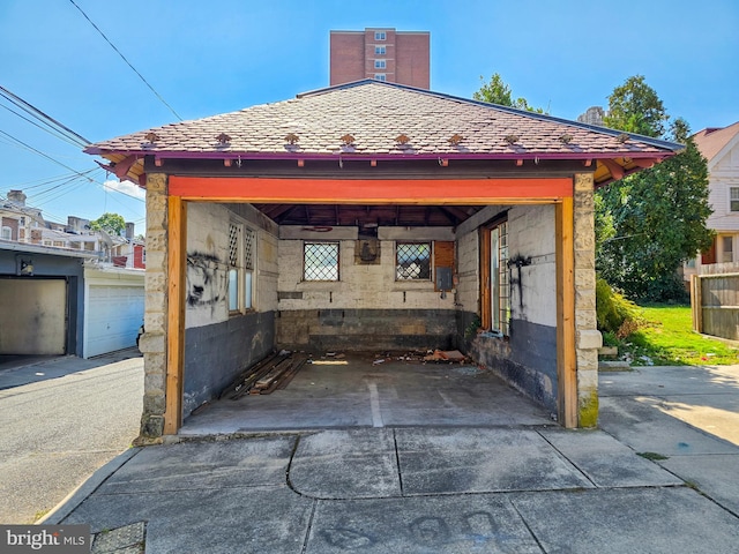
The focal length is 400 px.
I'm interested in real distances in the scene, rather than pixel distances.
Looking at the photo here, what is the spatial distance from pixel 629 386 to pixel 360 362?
5.23 metres

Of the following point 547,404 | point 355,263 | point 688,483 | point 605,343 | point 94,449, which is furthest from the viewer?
point 355,263

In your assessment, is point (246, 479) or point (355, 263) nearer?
point (246, 479)

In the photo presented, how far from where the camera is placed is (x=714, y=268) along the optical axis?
34.0 ft

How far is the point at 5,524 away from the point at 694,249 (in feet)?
65.0

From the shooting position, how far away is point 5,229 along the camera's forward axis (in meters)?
22.9

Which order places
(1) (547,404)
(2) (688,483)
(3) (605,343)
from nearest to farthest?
(2) (688,483) < (1) (547,404) < (3) (605,343)

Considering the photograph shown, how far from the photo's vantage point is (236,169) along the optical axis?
481 cm

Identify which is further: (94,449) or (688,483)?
(94,449)

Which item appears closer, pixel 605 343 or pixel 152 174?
pixel 152 174

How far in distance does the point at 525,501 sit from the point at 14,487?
176 inches

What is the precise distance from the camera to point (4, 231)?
75.4ft

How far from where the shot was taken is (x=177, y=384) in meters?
4.70

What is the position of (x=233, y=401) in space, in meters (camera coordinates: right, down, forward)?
(-2.03, 1.86, 5.97)

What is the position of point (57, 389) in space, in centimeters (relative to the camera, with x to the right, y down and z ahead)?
(-600, 216, 765)

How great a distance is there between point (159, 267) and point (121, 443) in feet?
6.90

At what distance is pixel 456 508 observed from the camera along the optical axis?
311 centimetres

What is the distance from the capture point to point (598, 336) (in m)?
4.80

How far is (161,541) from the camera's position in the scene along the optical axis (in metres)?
2.75

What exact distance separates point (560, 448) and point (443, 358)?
16.7 ft

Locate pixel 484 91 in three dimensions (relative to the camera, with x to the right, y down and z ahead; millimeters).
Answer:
(4742, -7650, 16438)

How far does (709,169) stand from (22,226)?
3816cm

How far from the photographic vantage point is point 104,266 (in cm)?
1180
